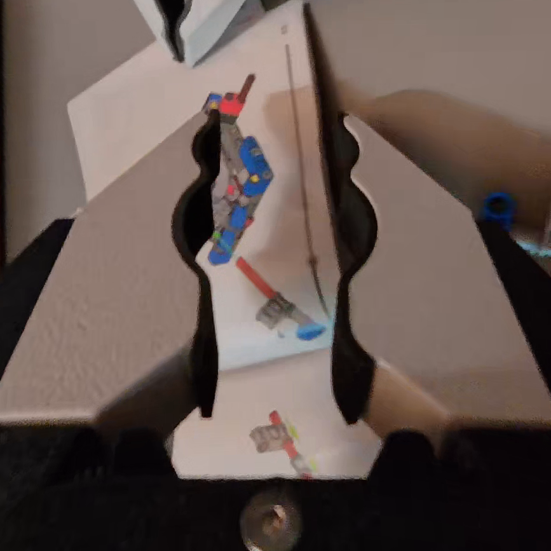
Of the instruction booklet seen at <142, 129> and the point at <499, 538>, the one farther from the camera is the instruction booklet seen at <142, 129>.
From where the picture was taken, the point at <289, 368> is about 182 mm away.
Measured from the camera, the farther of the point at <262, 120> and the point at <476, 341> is the point at <262, 120>.
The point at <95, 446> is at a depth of 69 mm.
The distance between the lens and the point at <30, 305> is 81 mm.
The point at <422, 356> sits 74 mm from the camera.
